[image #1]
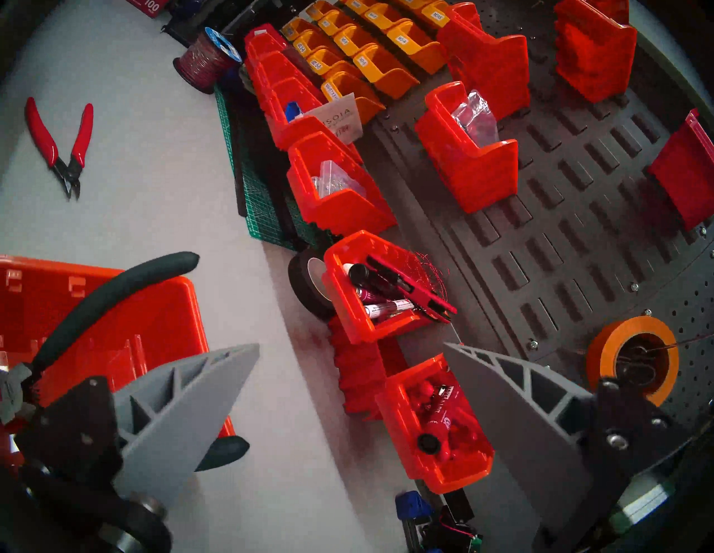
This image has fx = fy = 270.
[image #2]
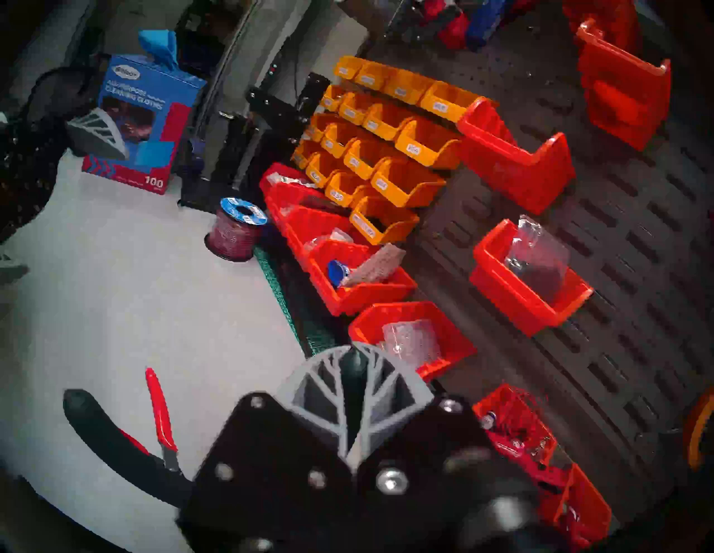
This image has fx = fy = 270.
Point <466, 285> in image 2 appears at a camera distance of 17 inches.
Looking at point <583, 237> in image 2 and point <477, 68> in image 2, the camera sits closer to point <583, 237> in image 2.
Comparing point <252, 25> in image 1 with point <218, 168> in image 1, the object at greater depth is point <252, 25> in image 1.
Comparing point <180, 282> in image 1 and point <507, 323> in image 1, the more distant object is point <507, 323> in image 1.
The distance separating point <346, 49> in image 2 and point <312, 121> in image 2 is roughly 12 inches.
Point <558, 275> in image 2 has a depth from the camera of 11 inches.
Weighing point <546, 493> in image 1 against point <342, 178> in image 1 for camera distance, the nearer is point <546, 493> in image 1.
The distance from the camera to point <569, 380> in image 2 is 12 inches.
